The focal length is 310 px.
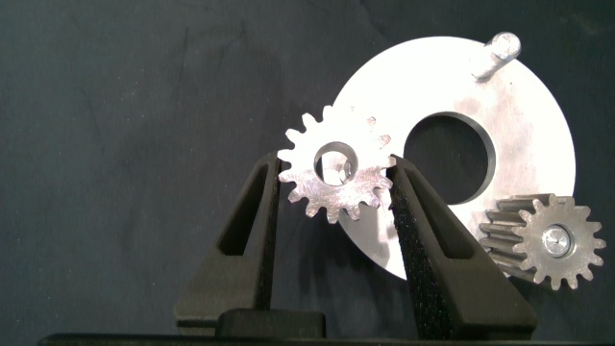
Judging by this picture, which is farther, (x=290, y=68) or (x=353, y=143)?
(x=290, y=68)

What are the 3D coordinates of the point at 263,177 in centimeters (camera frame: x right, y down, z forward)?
(-1.4, 0.2, 10.4)

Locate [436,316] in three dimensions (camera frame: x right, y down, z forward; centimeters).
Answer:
(3.1, 3.4, 7.3)

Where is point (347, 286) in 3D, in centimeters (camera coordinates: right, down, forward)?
(2.2, 6.1, 16.7)

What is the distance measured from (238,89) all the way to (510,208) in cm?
15.5

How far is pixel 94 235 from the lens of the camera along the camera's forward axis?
0.166 m

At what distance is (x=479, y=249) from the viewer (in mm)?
78

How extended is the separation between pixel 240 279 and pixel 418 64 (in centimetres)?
15.2

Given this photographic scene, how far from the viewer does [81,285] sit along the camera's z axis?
164mm

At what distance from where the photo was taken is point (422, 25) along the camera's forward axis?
18.3cm

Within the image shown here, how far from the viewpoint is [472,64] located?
167 millimetres

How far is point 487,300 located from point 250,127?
0.139 m

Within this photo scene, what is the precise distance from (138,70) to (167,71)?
0.65 inches

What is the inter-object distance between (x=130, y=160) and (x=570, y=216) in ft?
0.716

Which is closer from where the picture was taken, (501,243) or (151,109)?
(501,243)

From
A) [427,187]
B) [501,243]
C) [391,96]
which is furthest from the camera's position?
[391,96]

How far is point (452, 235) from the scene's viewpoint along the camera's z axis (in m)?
0.085

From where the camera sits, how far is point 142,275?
0.541ft

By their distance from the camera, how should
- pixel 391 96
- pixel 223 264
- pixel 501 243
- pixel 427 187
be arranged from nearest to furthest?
pixel 223 264, pixel 427 187, pixel 501 243, pixel 391 96

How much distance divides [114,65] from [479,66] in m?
0.200

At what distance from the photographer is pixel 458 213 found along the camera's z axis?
16.3 centimetres

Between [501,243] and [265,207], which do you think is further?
[501,243]

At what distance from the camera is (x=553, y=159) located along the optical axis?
6.56 inches
